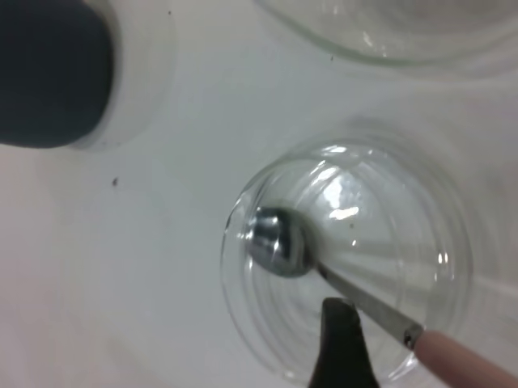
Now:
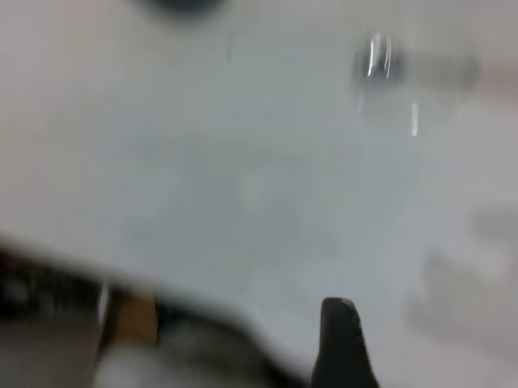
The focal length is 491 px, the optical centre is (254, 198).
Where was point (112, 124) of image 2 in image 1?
[33, 317]
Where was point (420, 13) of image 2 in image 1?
[356, 203]
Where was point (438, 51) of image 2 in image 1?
[391, 287]
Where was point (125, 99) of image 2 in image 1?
[41, 287]
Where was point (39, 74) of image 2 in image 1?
out of view
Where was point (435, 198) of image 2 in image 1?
out of view
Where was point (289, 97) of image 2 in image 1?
[184, 324]
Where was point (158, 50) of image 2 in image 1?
[64, 227]
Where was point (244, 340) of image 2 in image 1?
out of view
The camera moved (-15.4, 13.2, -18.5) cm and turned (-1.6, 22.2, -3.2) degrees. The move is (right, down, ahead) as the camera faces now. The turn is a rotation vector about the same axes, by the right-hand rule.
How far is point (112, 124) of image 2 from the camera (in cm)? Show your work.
In image 1: (33, 317)
Lens distortion: small
With the camera's turn undone = (33, 317) rotated by (1.6, -22.2, 3.2) degrees = (-268, 316)
Shift in x = -268 − 112 = -380 px
Pixels from centre = -268 − 254 = -522 px
Depth = (focal length × move right − pixels from centre × move ahead) / shift = (491 × (-15.4) − (-522) × (-18.5)) / (-380) = (-7561.4 − 9657) / (-380) = -17218.4 / (-380) = 45.3 cm
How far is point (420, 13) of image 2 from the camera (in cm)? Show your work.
In image 1: (356, 203)
Lens distortion: small
With the camera's turn undone = (356, 203) rotated by (1.6, -22.2, 3.2) degrees = (163, 189)
Shift in x = 163 − 420 = -257 px
Pixels from centre = 163 − 254 = -91 px
Depth = (focal length × move right − pixels from centre × move ahead) / shift = (491 × (-15.4) − (-91) × (-18.5)) / (-257) = (-7561.4 − 1683.5) / (-257) = -9244.9 / (-257) = 36.0 cm
